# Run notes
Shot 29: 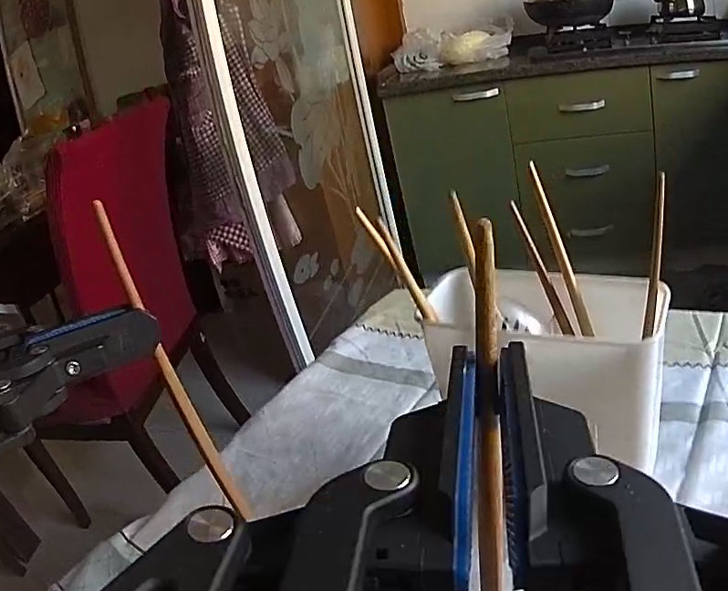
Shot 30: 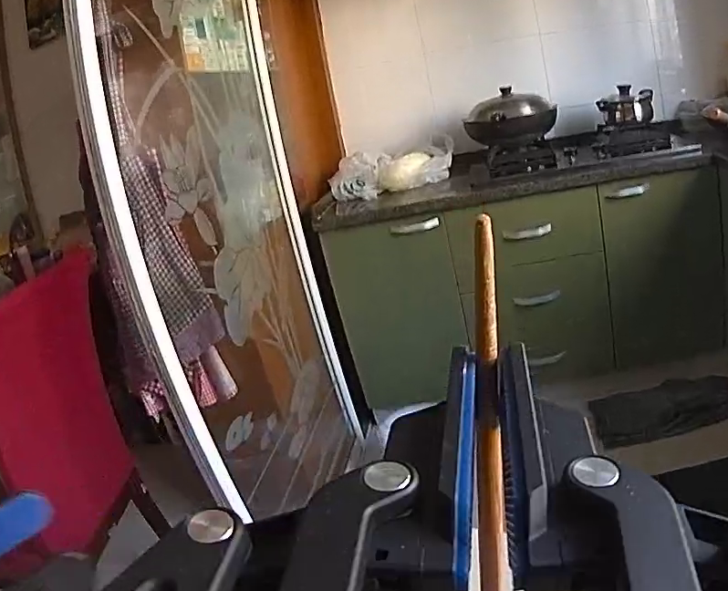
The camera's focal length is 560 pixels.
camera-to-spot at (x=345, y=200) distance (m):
1.92
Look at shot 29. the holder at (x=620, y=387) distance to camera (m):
0.28
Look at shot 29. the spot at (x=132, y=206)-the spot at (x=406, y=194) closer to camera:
spot at (x=132, y=206)
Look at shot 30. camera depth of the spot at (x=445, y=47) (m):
1.98
